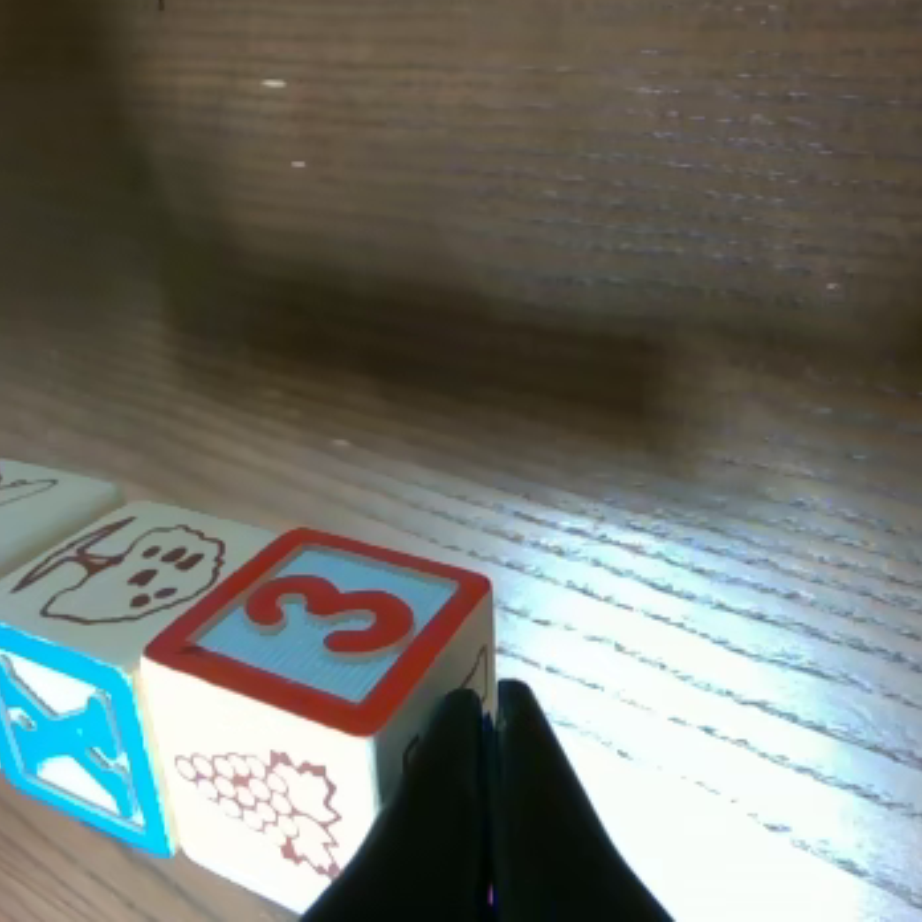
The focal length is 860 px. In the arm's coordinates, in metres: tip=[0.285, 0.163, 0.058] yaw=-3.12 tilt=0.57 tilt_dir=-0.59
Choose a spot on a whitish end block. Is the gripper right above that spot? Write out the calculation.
Whitish end block: pixel (329, 629)
Spot straight below the gripper: (640, 596)
Offset right in the image ≈ -0.017 m
Offset up in the image ≈ 0.012 m (measured parallel to the ground, though from here the point appears below the landing spot)
Image right, in the arm's axes = (cos(yaw), sin(yaw)) = (cos(-3.12), sin(-3.12)) = (-1.000, -0.022)
Image up, in the arm's axes = (-sin(yaw), cos(yaw)) = (0.022, -1.000)
Move = offset right * image right + offset up * image up = -0.017 * (-1.000, -0.022) + 0.012 * (0.022, -1.000) = (0.017, -0.012) m
New position = tip + move = (0.285, 0.163) + (0.017, -0.012) = (0.302, 0.151) m
Distance to move = sqrt(0.017^2 + (-0.012)^2) = 0.021 m
Lined up (within 0.02 m)? 0.021 >= 0.02, so no
